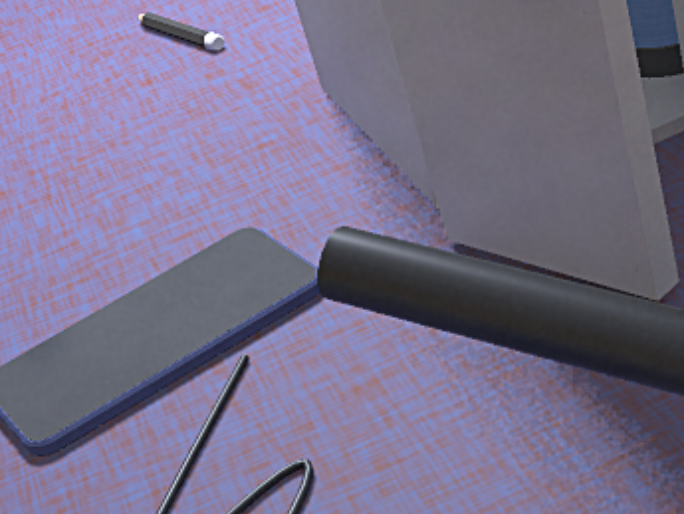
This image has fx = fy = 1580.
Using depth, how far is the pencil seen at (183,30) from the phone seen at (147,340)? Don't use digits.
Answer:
Thirty-two centimetres.
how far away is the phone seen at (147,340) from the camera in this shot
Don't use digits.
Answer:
Sixty-nine centimetres.
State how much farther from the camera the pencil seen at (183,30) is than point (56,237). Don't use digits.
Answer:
Fifteen centimetres.
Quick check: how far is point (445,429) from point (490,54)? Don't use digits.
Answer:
Fourteen centimetres.
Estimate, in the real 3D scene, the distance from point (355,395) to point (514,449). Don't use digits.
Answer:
Eight centimetres.
